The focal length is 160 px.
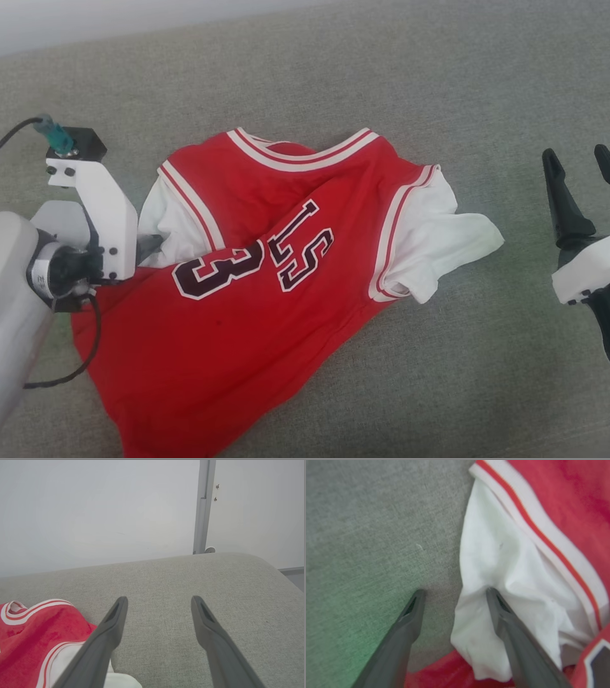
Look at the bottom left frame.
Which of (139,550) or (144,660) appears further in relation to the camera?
(139,550)

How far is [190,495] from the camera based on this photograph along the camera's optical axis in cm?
47.9

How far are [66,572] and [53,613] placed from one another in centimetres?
20.7

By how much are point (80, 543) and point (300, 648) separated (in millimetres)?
584

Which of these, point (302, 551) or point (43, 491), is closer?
point (43, 491)

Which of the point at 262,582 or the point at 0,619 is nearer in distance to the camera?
the point at 0,619

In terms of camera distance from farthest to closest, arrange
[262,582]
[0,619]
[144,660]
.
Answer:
1. [262,582]
2. [0,619]
3. [144,660]

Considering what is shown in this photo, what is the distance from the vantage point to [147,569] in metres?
0.37

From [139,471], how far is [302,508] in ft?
2.16

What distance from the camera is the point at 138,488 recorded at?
0.45 meters

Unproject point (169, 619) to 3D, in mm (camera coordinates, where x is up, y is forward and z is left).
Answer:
(-72, 248, -28)

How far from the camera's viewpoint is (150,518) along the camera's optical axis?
1.660ft

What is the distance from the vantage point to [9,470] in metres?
0.39

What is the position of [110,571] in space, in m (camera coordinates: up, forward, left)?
(0.006, 0.374, 0.098)

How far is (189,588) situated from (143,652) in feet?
0.48

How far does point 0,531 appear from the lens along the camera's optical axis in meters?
0.48

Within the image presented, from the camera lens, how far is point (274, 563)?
740 millimetres

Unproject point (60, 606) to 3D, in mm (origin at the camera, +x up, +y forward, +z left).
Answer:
(-45, 214, 124)

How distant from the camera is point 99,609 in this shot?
0.27 m

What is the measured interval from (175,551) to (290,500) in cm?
48.8

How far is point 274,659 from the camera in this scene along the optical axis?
0.629 ft

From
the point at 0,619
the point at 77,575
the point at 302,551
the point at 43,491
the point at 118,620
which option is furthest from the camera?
the point at 302,551

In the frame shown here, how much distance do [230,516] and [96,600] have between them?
565 mm
